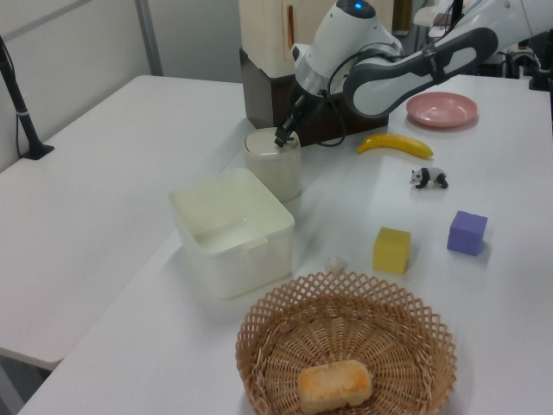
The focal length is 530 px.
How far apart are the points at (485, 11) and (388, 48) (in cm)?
17.3
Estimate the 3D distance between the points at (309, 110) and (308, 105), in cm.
1.5
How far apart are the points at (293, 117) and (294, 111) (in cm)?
1.5
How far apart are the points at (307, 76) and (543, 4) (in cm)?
40.8
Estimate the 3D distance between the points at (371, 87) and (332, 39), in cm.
12.3
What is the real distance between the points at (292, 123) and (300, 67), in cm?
12.6
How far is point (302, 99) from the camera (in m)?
1.051
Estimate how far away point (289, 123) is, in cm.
108.3
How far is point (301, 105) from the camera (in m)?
1.061
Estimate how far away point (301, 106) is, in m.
1.063
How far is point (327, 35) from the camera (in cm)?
94.1
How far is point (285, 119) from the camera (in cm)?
112.5
